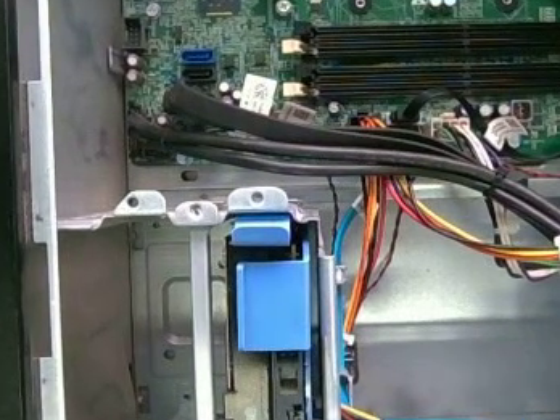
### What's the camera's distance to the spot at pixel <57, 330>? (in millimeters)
181

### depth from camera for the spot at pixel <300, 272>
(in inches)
7.3

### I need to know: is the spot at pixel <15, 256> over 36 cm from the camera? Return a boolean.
False

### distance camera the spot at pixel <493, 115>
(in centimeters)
31.1

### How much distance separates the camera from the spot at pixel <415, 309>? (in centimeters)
34.2

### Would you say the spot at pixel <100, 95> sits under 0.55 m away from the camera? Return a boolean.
True

